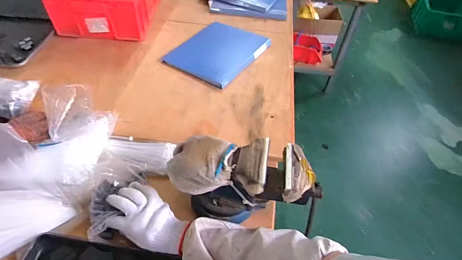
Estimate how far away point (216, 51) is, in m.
0.959
